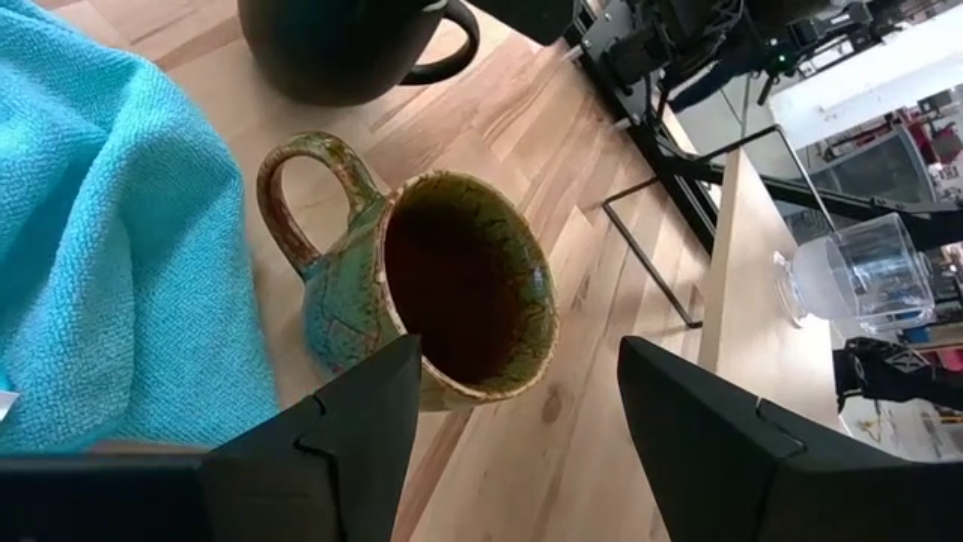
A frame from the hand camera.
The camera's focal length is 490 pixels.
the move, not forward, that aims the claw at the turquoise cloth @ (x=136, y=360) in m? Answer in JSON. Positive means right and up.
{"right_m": -0.15, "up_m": -0.05}
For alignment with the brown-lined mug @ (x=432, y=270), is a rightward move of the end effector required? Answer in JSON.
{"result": false}
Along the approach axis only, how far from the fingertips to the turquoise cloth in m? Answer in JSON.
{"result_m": 0.08}
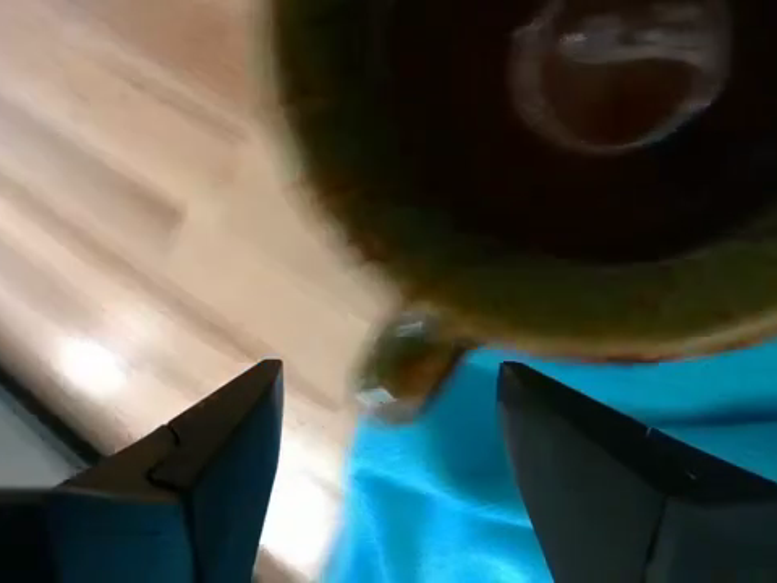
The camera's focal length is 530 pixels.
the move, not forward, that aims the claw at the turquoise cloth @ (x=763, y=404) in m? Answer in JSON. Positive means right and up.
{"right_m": 0.11, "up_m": -0.02}
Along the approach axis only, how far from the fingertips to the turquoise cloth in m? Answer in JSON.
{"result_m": 0.03}
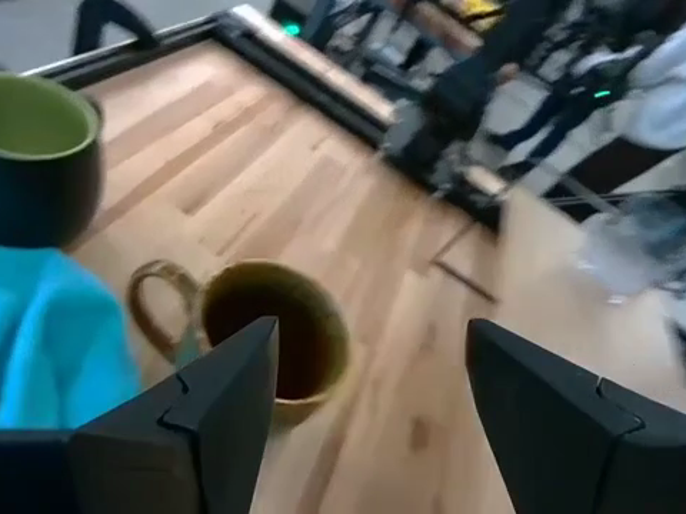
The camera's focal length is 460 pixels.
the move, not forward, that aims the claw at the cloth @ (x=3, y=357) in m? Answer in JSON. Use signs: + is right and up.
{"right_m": -0.21, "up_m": -0.09}
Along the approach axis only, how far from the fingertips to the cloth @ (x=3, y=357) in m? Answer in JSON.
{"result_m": 0.14}
